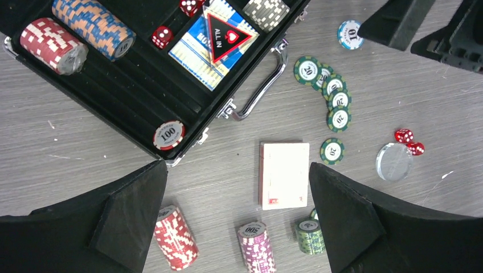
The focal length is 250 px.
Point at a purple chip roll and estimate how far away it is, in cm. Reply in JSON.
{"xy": [254, 239], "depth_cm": 31.0}
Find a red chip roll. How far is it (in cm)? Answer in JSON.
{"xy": [47, 41], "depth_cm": 23.2}
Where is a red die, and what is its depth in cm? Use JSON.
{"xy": [403, 135], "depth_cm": 37.9}
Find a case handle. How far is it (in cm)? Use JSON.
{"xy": [238, 116], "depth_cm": 31.5}
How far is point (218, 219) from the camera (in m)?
0.338
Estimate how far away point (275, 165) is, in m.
0.330
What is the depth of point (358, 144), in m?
0.378
